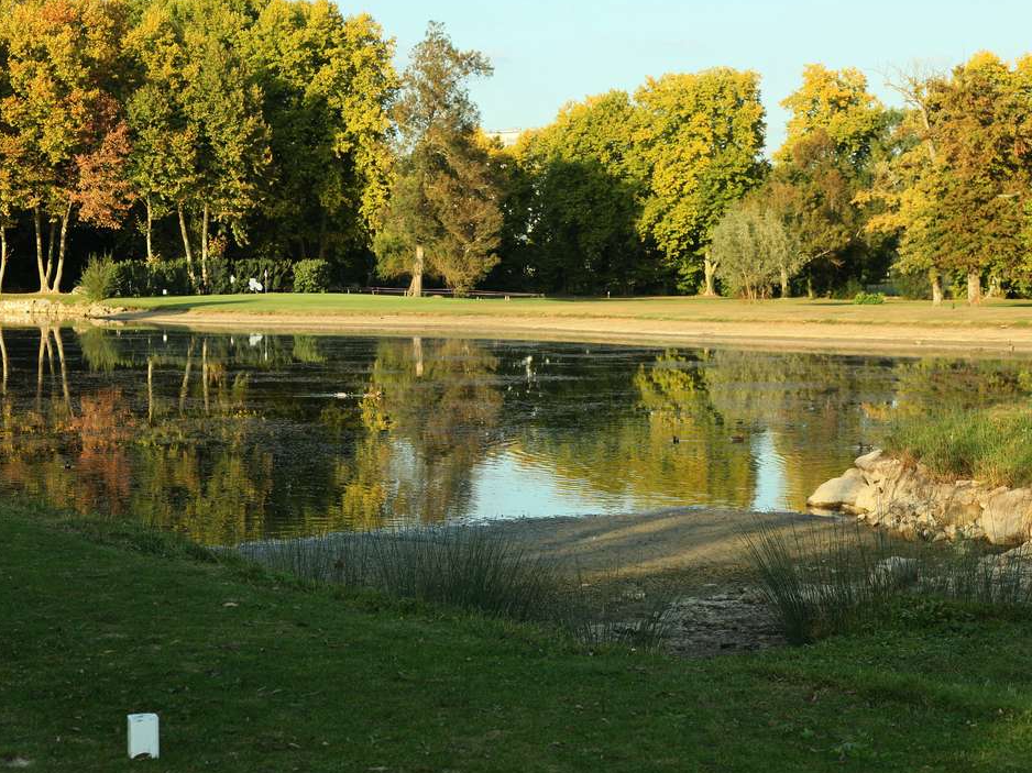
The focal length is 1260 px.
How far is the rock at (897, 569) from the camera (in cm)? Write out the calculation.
Endpoints: (872, 571), (918, 571)
True span ≈ 38.5 cm
Apparent span = 918 - 872 = 46 px
Distance = focal length * true span / apparent span = 1260 * 38.5 / 46 = 1054.6 cm
